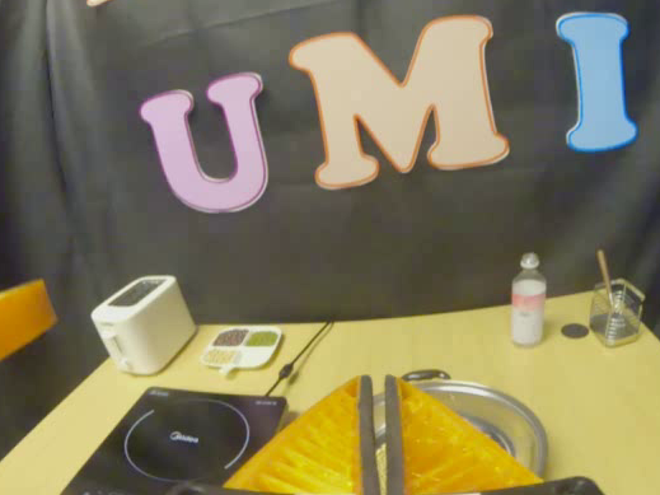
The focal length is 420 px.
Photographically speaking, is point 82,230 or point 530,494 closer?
point 530,494

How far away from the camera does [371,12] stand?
2.018ft

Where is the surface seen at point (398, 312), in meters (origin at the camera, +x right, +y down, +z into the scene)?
(0.144, 0.159, 0.853)

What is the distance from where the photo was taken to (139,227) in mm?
882

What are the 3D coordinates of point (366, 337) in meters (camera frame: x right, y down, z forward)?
(0.071, 0.208, 0.805)

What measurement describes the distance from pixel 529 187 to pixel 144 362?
2.770ft

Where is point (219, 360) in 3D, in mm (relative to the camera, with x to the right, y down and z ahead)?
(-222, 257, 766)

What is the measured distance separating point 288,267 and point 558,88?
672 millimetres

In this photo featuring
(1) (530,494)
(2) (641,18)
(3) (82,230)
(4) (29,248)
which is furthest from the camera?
(3) (82,230)

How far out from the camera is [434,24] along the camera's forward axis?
60.0 centimetres

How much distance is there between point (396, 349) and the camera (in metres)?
0.74

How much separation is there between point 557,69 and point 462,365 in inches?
24.84

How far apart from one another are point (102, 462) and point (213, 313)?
1.736 feet

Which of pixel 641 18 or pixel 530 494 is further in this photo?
pixel 641 18

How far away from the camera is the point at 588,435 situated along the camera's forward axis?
0.42 m

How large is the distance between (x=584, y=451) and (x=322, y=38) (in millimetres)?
853

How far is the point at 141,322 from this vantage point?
72.5 centimetres

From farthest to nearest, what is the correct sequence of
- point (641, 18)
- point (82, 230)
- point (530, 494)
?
point (82, 230) → point (641, 18) → point (530, 494)

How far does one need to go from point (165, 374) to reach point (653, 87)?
1170 millimetres

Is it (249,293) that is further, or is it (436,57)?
(249,293)

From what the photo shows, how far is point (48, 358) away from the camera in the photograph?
0.79 meters

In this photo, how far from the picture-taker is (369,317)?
0.87m

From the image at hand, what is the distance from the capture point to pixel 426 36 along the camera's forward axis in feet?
2.01
